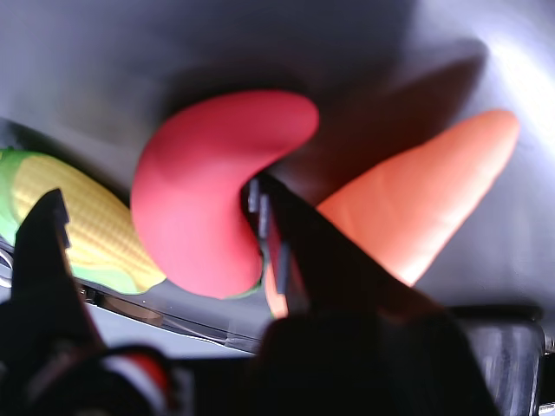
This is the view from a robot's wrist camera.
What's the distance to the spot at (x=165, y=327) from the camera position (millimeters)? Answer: approximately 503 millimeters
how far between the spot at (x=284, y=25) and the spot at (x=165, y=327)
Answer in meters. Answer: approximately 0.498 meters
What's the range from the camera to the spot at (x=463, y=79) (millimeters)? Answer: approximately 80 millimeters
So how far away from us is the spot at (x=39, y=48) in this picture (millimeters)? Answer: approximately 91 millimeters
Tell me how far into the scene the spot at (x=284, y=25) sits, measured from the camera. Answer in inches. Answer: approximately 3.1 inches
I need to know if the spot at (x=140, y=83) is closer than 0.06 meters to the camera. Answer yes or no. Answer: no
